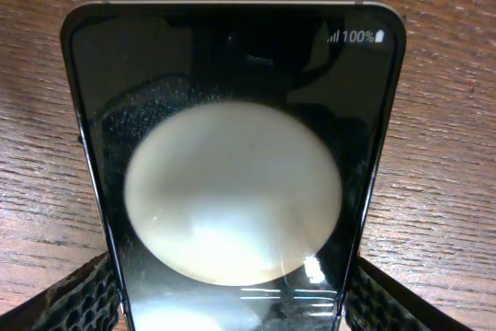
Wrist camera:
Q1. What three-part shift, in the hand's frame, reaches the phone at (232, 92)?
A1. 0.0 cm to the left, 5.8 cm up, 0.4 cm back

